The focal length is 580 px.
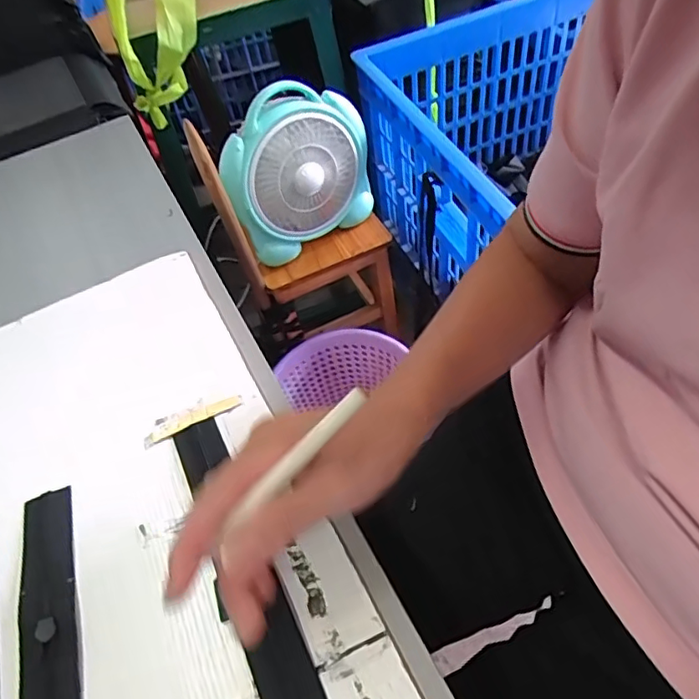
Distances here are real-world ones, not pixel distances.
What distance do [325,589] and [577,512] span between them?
0.22 meters

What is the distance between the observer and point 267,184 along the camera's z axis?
2.797 feet

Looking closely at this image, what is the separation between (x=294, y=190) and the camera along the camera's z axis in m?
0.88

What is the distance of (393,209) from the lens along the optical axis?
1.16 meters

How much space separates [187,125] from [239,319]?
331mm

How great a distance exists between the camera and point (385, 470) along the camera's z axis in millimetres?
302

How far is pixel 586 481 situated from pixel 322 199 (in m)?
0.64

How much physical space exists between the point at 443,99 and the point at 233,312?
835 mm

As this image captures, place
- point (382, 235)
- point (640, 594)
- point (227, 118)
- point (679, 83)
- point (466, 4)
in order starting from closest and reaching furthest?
point (679, 83), point (640, 594), point (382, 235), point (466, 4), point (227, 118)

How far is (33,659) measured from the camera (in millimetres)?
321

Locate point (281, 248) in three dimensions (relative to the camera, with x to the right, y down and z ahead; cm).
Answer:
(-10.8, -16.0, 91.9)

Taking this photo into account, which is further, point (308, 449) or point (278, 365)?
point (278, 365)

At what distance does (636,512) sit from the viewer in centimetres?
35.4

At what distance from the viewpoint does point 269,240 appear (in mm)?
892

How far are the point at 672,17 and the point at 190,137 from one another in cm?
58.3

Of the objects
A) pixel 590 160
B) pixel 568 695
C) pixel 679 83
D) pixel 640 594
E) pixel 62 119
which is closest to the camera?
pixel 679 83

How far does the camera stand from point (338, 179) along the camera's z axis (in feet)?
2.95

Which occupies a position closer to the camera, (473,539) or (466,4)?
(473,539)

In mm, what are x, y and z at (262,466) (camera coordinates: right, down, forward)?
(-41, 56, 274)

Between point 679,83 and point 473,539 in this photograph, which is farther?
point 473,539

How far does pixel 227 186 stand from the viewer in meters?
0.82

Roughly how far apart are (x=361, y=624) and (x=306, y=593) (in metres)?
0.04

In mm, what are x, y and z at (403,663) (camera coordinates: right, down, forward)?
(28, 166, 305)
